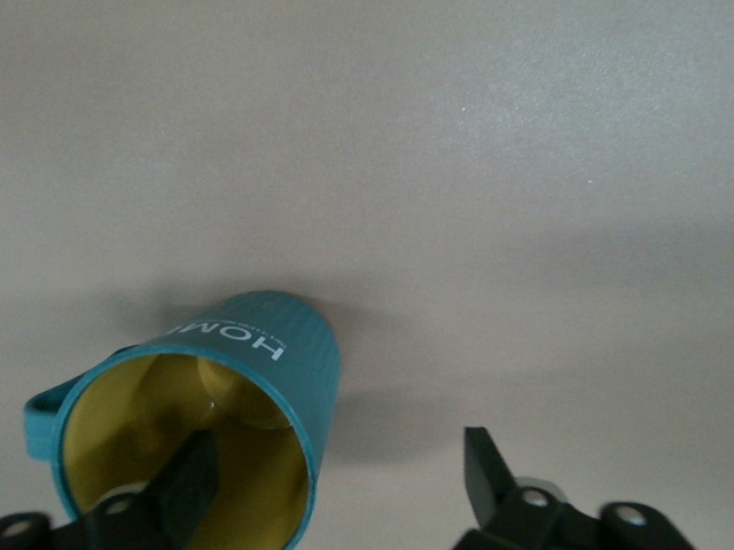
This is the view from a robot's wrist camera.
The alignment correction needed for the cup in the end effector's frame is 3 cm left and 4 cm up.
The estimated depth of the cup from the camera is 13 cm.
